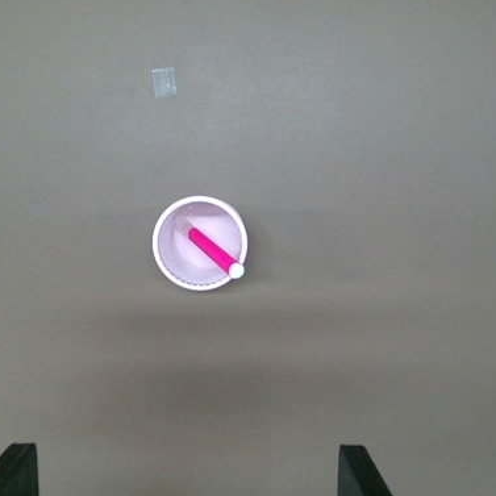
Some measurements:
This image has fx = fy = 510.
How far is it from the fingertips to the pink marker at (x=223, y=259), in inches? roughly 14.7 in
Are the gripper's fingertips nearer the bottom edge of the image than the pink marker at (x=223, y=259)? yes
